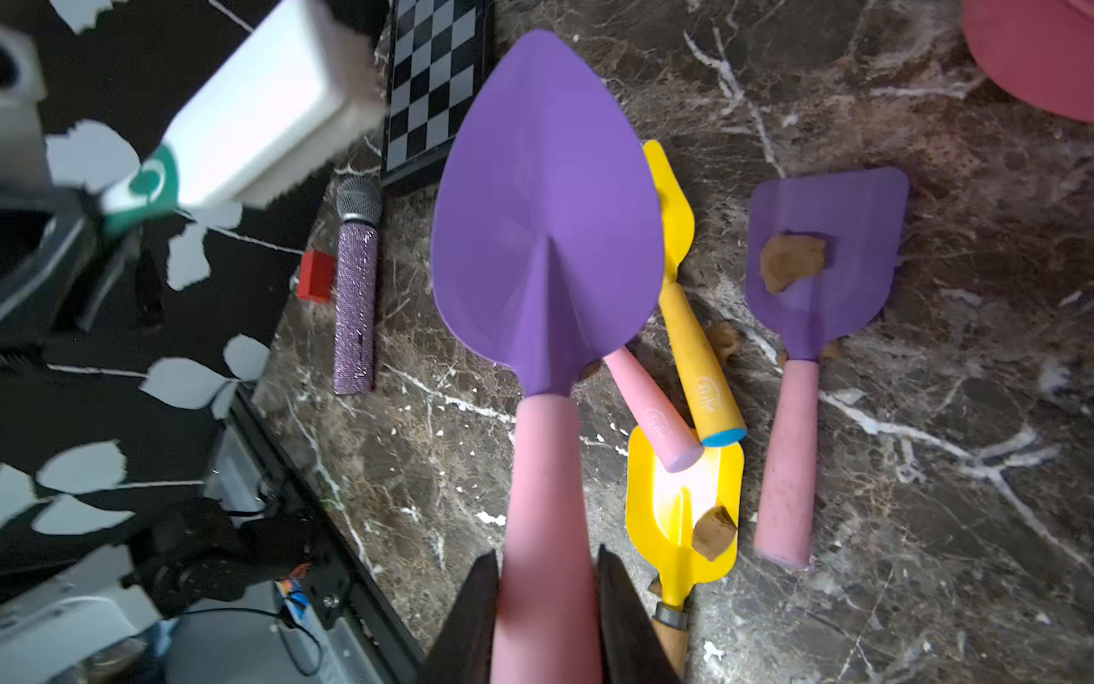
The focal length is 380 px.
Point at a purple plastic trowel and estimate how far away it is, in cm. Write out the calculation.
Pixel: (841, 207)
Endpoints: (767, 558), (833, 174)
Size in the image = sqrt((833 - 767)**2 + (558 - 174)**2) = 390 px
Real size ~ 19.8 cm
Distance from the camera = focal length * real size / size in the image = 380 * 19.8 / 390 = 19.3 cm
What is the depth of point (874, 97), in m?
0.228
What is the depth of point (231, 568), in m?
0.358
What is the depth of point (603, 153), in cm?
11.2
